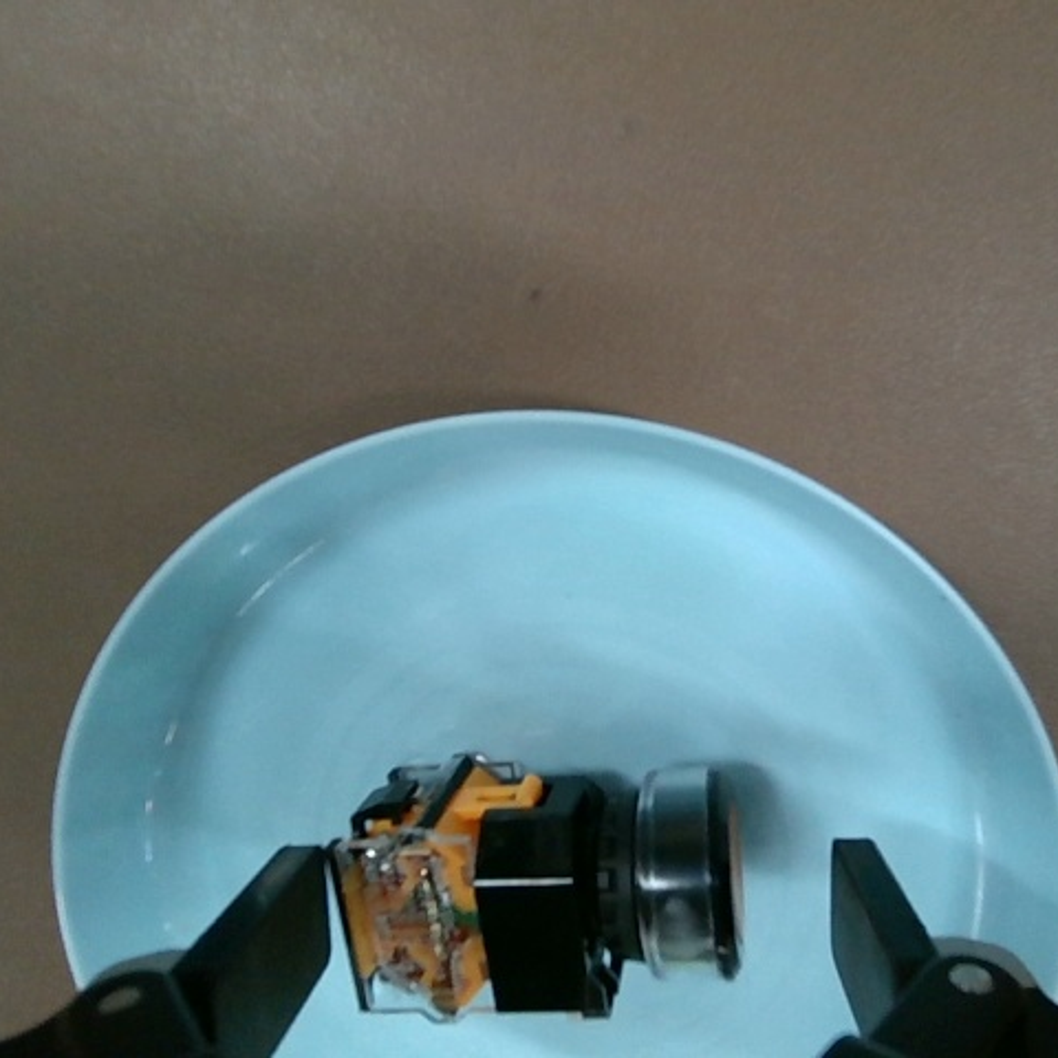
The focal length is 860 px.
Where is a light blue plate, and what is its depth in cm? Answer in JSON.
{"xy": [549, 589], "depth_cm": 15.6}
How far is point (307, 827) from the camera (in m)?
0.169
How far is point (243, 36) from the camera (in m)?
0.142
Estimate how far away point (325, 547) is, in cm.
15.4
